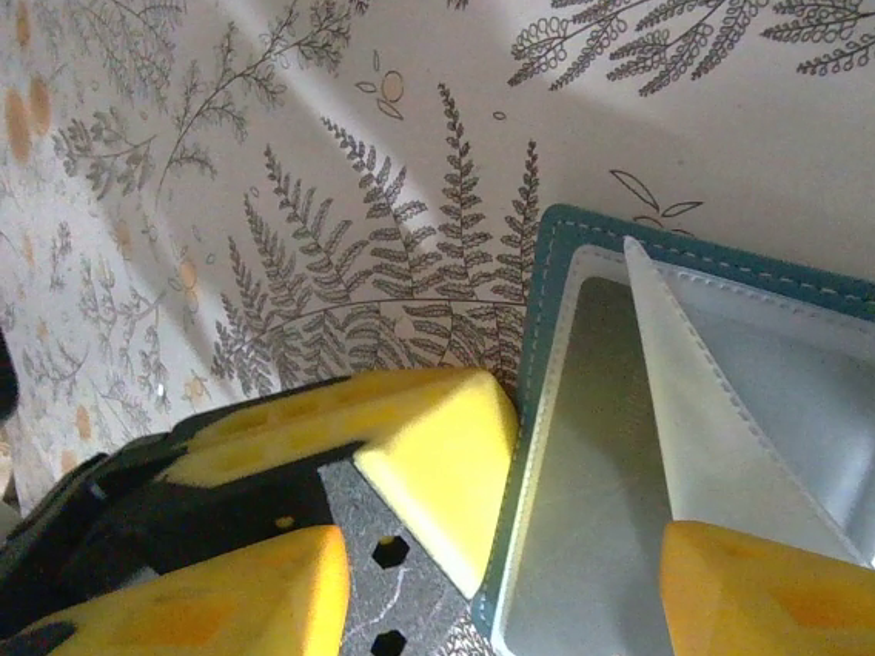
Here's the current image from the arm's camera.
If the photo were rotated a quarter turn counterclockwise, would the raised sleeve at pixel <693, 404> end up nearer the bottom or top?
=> top
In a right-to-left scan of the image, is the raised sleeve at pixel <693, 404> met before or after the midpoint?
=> before
